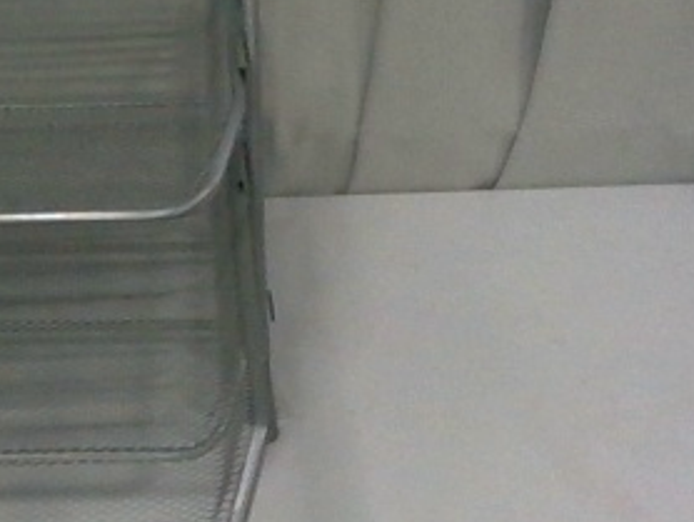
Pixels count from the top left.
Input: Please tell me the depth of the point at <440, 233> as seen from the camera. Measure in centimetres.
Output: 73.4
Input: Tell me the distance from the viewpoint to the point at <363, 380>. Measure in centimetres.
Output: 57.2
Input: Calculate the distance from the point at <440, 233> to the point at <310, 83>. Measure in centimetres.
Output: 14.1
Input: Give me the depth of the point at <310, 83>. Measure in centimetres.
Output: 71.2
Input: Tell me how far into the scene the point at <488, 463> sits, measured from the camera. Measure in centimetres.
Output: 51.8
